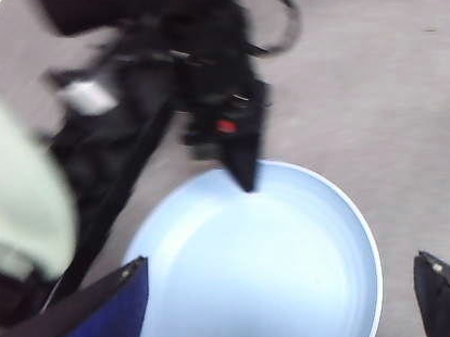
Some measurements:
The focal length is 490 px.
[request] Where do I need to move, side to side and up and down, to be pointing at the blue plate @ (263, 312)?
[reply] Left 1.4 cm / down 15.6 cm
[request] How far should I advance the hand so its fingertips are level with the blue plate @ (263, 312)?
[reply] Roughly 19.3 cm
